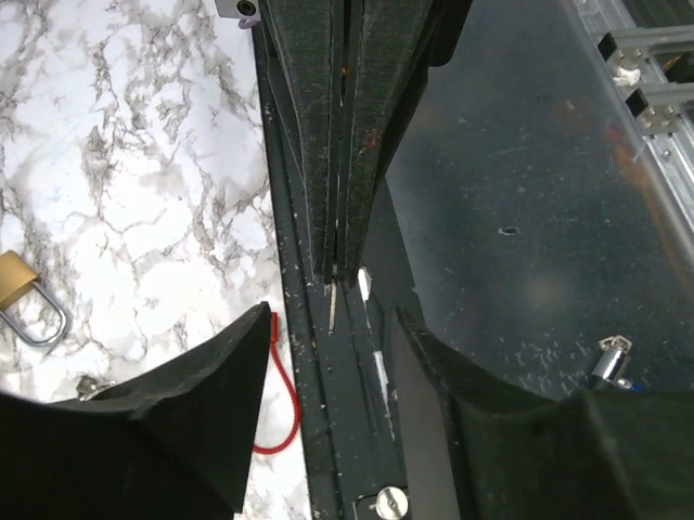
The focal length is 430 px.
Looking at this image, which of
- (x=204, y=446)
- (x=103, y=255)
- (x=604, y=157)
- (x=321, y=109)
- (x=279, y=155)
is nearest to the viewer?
(x=204, y=446)

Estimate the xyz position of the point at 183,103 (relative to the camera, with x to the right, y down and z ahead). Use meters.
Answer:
(-0.219, -0.213, 0.555)

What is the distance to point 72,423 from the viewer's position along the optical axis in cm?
4.1

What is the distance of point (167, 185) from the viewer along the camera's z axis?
0.51 meters

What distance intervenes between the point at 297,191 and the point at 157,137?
0.19 metres

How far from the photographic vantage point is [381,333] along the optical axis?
0.46m

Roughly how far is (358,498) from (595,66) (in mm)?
685

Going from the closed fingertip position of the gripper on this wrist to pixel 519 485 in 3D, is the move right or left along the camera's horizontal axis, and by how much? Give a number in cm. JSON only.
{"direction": "right", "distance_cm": 2.0}

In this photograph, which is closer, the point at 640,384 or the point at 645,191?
the point at 640,384

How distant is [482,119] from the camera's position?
0.58m

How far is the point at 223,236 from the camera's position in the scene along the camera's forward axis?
49.1 cm

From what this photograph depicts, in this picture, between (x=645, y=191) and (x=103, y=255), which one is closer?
(x=103, y=255)

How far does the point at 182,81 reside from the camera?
56.8 cm

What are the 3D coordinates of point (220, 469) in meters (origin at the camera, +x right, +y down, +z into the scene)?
(-0.022, 0.035, 0.072)

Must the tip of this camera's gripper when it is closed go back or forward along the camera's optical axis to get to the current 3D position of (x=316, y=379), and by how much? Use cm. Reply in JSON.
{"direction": "forward", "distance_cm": 29.8}

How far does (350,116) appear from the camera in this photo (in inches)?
3.66

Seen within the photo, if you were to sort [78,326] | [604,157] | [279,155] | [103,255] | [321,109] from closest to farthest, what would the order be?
[321,109]
[78,326]
[103,255]
[279,155]
[604,157]

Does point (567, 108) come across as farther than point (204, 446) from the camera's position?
Yes

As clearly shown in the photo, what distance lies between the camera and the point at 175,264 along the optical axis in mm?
474

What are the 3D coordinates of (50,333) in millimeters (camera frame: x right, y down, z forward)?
(-311, 70, 435)

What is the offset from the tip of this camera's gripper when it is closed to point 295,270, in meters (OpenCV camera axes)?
(-0.056, -0.013, 0.339)

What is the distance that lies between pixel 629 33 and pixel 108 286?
2.620 feet

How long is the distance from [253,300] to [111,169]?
0.24 m

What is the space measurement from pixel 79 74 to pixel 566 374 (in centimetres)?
71.2

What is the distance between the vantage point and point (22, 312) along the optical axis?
441 millimetres

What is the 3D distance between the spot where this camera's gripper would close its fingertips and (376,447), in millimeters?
319

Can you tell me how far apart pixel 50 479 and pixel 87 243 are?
20.28 inches
